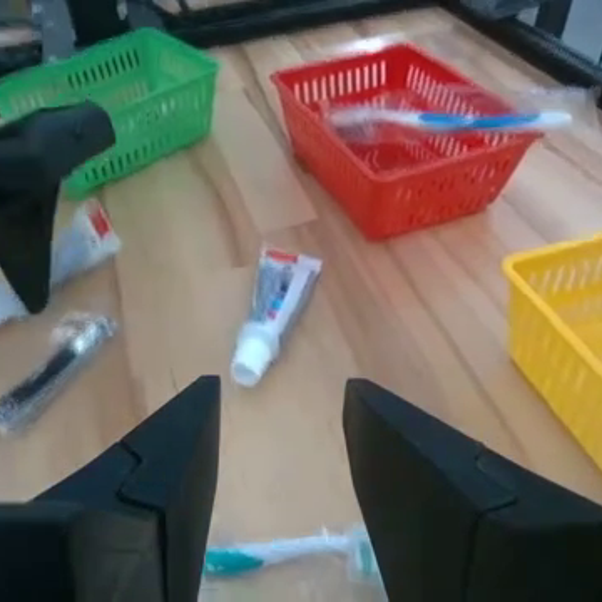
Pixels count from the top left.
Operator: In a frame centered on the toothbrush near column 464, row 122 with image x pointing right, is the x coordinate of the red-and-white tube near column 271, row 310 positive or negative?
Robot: negative
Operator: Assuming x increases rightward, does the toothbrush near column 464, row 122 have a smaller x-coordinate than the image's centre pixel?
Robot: no
